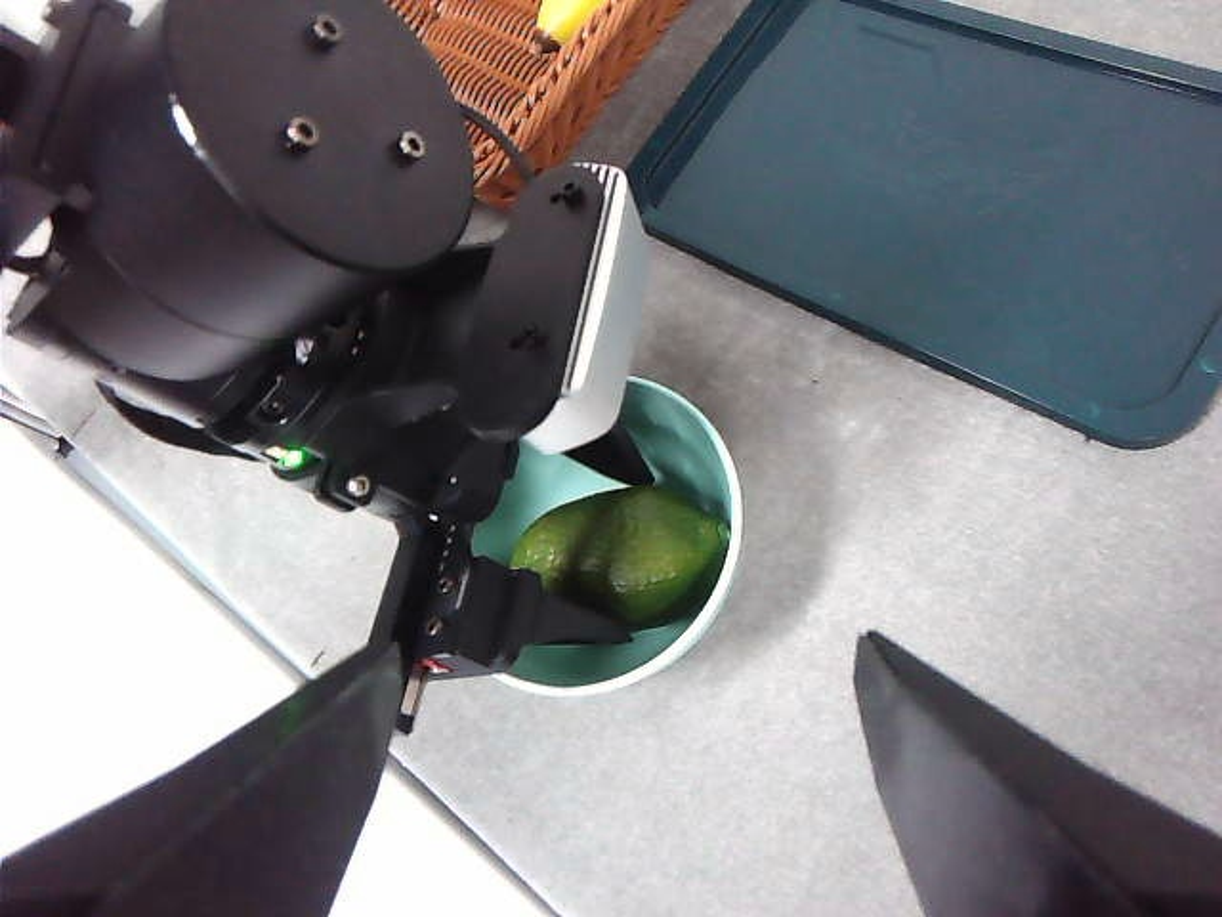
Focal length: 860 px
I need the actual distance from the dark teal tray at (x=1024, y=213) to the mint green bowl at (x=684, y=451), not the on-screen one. Around 175 mm, point to point.
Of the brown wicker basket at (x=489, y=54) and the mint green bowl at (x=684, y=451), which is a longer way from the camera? The brown wicker basket lies farther out.
